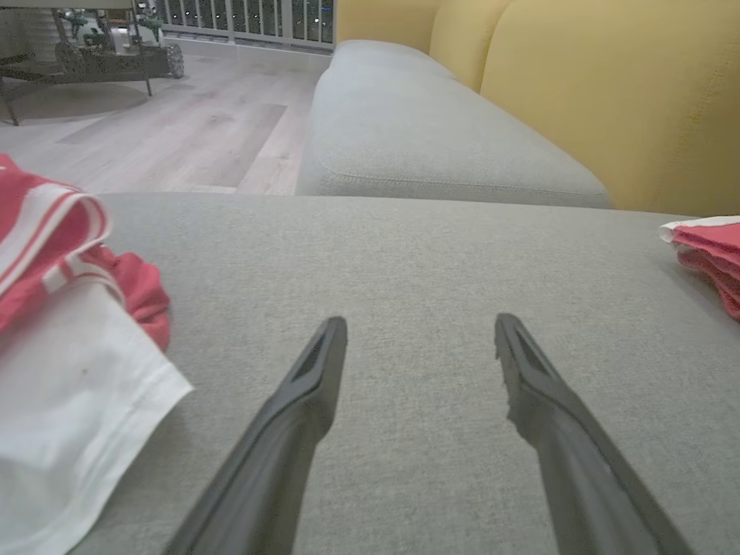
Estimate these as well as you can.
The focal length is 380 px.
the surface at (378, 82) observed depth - 108.7 centimeters.
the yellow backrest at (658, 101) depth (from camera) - 59.6 centimeters.
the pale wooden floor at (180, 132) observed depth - 175.5 centimeters.
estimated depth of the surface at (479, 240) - 33.9 centimeters.
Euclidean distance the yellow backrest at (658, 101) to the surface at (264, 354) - 76.1 centimeters.
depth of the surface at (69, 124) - 172.3 centimeters.
